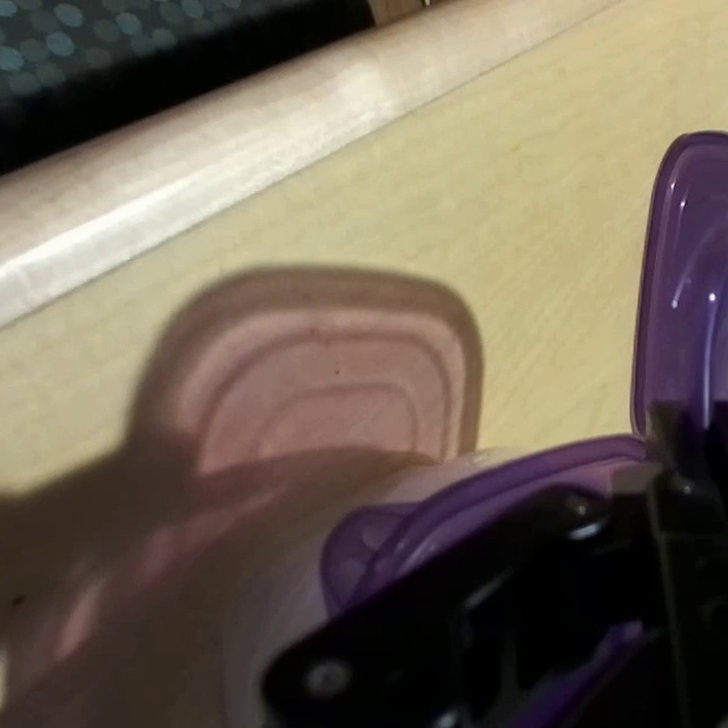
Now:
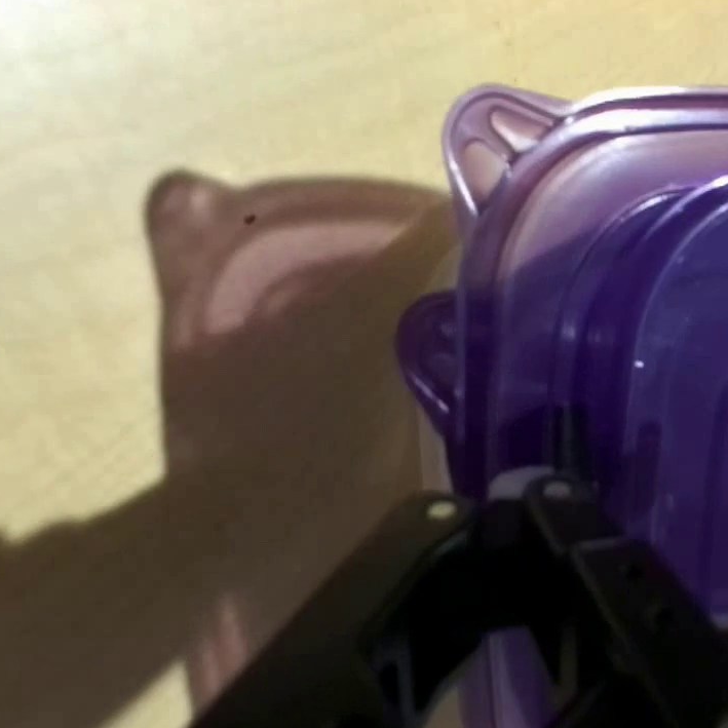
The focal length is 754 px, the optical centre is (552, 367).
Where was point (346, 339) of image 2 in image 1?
[139, 657]
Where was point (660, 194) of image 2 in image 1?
hidden
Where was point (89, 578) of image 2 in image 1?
out of view
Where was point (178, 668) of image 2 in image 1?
out of view
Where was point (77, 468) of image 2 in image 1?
out of view
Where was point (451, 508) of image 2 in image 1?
on the gripper
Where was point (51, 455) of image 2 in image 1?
out of view
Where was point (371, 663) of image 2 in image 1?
on the gripper
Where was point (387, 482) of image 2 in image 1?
out of view
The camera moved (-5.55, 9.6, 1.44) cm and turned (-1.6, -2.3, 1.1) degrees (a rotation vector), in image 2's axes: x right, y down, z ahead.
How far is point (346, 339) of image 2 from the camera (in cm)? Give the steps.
Match in image 1: (139, 657)
Lens distortion: small
Corrected for the turn = (139, 657) rotated by (1.6, 2.3, -1.1) degrees = (187, 635)
Parallax in y = 635 − 339 = 296 px
Pixels from centre = 635 − 367 = 268 px
Depth = (focal length × move down − pixels from centre × move ahead) / parallax = (754 × 9.6 − 268 × 1.44) / 296 = (7238.4 − 385.92) / 296 = 6852.48 / 296 = 23.2 cm
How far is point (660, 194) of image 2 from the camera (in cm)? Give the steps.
Match in image 1: hidden, so can't triangulate
Depth ≈ 16.2 cm
